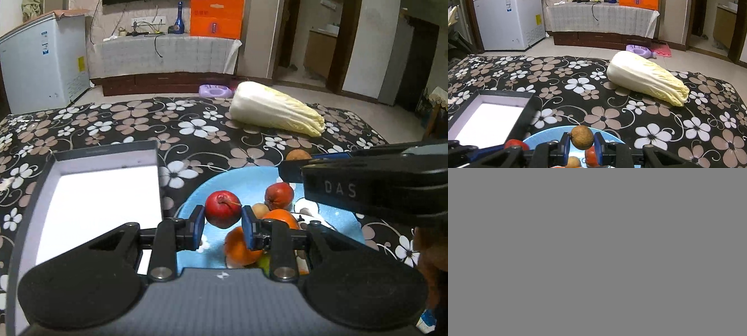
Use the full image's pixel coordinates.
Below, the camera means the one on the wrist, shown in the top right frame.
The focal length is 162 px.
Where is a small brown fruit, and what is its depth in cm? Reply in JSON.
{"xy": [582, 136], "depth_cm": 12.7}
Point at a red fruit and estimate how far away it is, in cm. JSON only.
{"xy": [591, 157], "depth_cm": 21.2}
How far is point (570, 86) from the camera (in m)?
0.405
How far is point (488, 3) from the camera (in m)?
1.533
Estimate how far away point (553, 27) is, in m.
1.785
